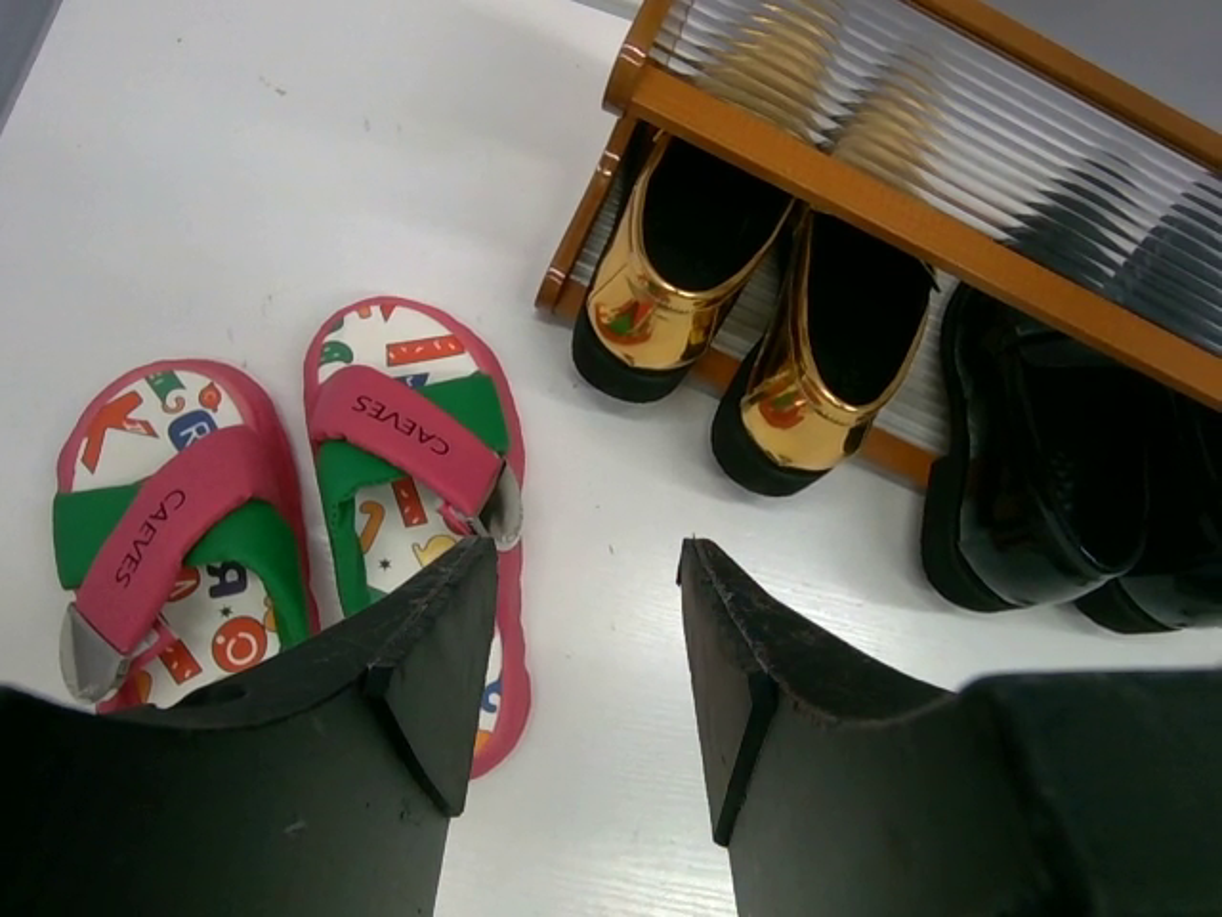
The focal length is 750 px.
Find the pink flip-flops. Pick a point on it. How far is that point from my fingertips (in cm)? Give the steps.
Where the fingertips would meet: pixel (587, 551), depth ~ 14.9 cm
Pink flip-flops: pixel (411, 430), depth ~ 33.9 cm
Ahead = object depth - fingertip depth = 33.9 - 14.9 = 19.0 cm
Right of the fingertips ~ -8.7 cm
Down from the fingertips ~ -3.4 cm
Total distance = sqrt(ahead**2 + right**2 + down**2) = sqrt(19.0**2 + (-8.7)**2 + (-3.4)**2) = 21.2 cm
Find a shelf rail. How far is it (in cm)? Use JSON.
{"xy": [860, 191], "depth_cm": 32.7}
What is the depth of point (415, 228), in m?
0.449
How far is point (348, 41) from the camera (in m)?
0.466
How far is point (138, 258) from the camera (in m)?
0.415
